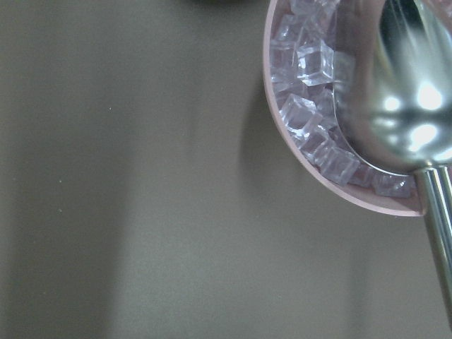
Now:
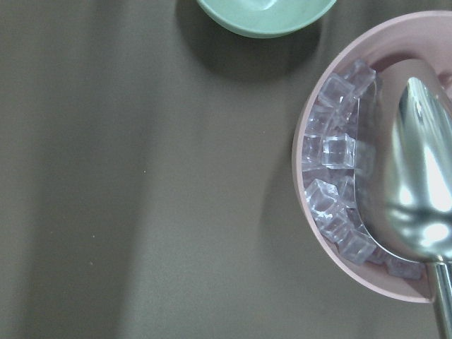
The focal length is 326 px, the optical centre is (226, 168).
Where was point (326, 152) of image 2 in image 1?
[302, 66]
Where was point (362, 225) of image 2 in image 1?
[344, 141]
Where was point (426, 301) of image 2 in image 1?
[417, 214]
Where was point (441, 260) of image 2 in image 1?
[430, 165]
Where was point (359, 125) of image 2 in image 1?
[337, 35]
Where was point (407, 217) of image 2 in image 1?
[393, 123]
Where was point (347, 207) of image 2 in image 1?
[328, 127]
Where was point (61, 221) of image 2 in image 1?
[22, 169]
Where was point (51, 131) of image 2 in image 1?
[2, 70]
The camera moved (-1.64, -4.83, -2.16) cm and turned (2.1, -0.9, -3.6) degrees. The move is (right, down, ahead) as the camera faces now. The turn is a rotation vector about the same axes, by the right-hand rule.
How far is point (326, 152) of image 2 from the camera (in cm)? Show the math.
In image 1: (302, 66)
Lens distortion: small
Without the rotation = (302, 66) rotated by (-2.1, 0.9, 3.6) degrees = (312, 84)
Shift in y = 84 - 152 = -68 px
Pixels from centre = 84 - 168 = -84 px
Depth = (focal length × move down - pixels from centre × move ahead) / shift = (326 × (-4.83) - (-84) × (-2.16)) / (-68) = (-1574.58 - 181.44) / (-68) = -1756.02 / (-68) = 25.8 cm
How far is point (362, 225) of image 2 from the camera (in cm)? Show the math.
In image 1: (344, 141)
Lens distortion: small
Without the rotation = (344, 141) rotated by (-2.1, 0.9, 3.6) degrees = (351, 161)
Shift in y = 161 - 225 = -64 px
Pixels from centre = 161 - 168 = -7 px
Depth = (focal length × move down - pixels from centre × move ahead) / shift = (326 × (-4.83) - (-7) × (-2.16)) / (-64) = (-1574.58 - 15.12) / (-64) = -1589.7 / (-64) = 24.8 cm
